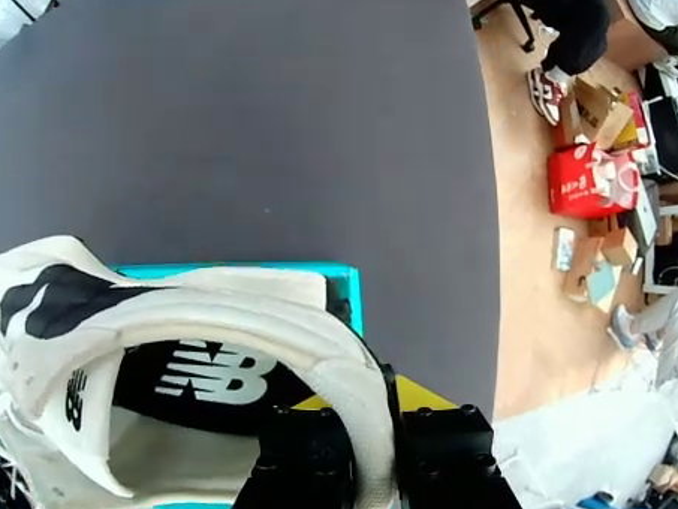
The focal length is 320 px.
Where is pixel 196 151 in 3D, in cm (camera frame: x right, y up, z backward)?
(-19.8, 13.8, -38.8)

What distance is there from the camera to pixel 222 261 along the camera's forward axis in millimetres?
392

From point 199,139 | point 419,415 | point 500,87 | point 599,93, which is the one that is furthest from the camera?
point 500,87

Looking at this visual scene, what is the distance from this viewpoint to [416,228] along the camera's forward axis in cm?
41.4

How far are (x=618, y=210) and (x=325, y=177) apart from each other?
139.8 cm

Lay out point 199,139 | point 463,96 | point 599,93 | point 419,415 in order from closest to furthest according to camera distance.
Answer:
point 419,415, point 199,139, point 463,96, point 599,93

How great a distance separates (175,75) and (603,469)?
120.52 inches

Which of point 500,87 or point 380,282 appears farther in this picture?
point 500,87

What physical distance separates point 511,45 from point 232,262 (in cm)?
174.3

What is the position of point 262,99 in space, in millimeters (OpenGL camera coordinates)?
(-111, 214, -395)

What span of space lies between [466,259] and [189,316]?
0.405 metres

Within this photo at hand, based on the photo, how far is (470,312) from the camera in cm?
42.2

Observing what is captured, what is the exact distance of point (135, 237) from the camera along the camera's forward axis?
0.381 m

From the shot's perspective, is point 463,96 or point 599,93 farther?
point 599,93

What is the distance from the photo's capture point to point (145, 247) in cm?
38.2

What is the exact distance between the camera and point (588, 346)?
1.278 meters

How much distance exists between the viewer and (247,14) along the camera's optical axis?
15.36 inches

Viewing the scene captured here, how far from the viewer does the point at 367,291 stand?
0.409m

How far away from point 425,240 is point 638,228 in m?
1.411

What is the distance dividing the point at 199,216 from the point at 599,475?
9.404 ft

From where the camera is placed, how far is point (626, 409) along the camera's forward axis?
133.0 centimetres

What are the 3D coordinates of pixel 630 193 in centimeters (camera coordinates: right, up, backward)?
(128.7, 28.0, -94.3)

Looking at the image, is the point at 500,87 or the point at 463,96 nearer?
the point at 463,96
